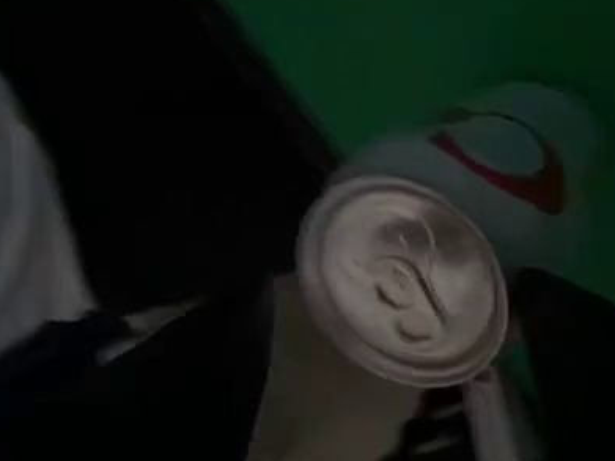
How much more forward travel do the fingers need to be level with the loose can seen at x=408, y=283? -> To be level with the loose can seen at x=408, y=283, the gripper must still advance 0.6 centimeters.
